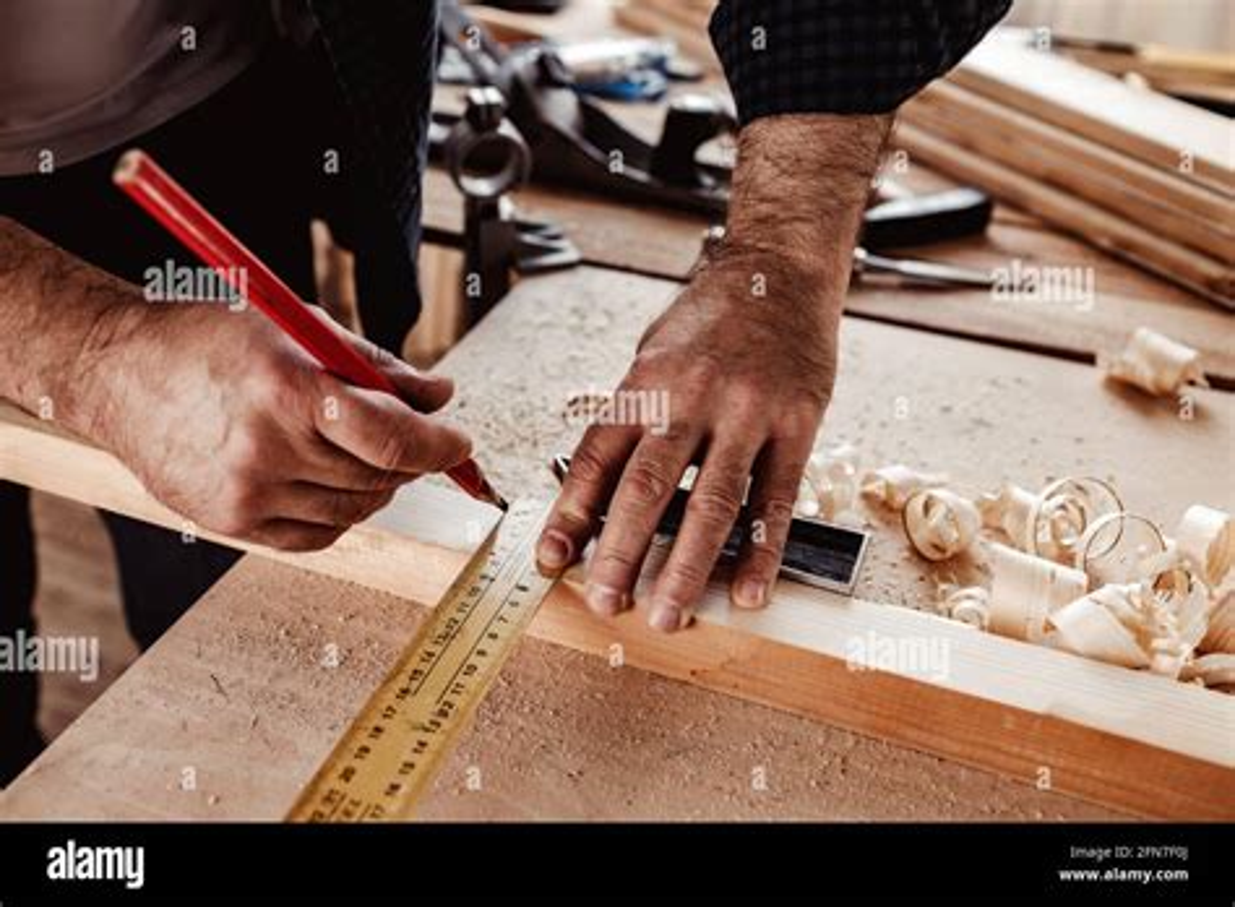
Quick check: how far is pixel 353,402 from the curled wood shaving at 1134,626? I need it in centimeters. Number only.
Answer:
30.1
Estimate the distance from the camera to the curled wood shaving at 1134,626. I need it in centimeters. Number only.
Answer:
70.4
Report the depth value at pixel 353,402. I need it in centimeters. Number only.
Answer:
66.4
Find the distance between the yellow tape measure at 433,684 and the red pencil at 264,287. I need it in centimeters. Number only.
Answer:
14.5
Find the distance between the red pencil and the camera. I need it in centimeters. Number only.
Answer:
62.2
